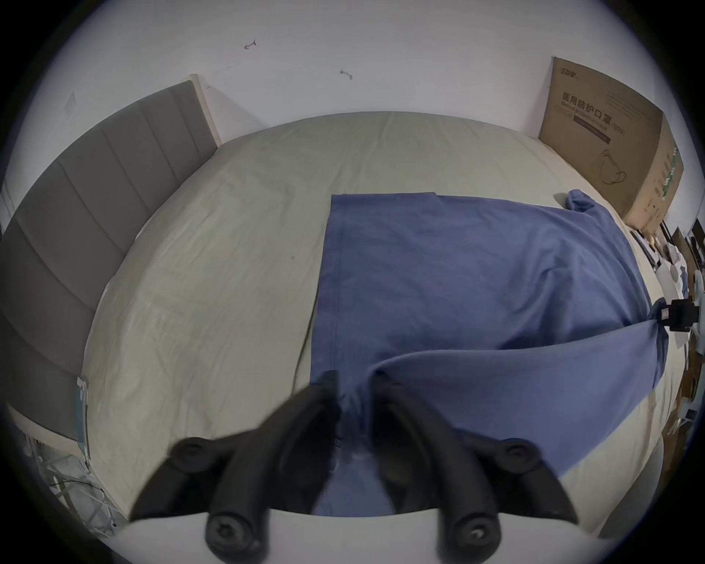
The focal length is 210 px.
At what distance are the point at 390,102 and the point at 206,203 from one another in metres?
0.73

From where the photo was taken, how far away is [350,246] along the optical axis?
0.713 feet

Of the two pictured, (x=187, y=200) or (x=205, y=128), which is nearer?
(x=187, y=200)

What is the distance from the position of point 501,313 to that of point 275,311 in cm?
20.6

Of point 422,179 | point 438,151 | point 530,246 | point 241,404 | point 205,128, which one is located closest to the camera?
point 241,404

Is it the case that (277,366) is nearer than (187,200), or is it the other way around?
(277,366)

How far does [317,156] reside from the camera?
36.9 centimetres

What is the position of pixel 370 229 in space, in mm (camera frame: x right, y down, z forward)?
(20, -60, 229)

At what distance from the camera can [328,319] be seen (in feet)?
0.57

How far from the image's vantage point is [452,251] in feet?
0.66

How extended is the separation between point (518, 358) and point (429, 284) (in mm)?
106

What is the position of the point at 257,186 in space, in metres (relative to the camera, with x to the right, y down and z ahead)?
(-0.172, -0.174, 0.327)

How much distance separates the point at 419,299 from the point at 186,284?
0.904 ft

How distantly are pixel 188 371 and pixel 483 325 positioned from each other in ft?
0.91

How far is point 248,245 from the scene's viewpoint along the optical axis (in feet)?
0.78

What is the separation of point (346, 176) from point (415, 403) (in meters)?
0.32

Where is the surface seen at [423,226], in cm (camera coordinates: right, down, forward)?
(8.1, -6.4, 22.4)

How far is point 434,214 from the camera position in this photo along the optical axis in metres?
0.23

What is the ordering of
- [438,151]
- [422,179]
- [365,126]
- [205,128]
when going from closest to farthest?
[422,179]
[438,151]
[365,126]
[205,128]

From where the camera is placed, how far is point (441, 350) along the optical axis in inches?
5.58

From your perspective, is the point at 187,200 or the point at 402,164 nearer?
the point at 402,164

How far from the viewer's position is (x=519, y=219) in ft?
0.73

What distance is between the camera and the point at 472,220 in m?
0.23
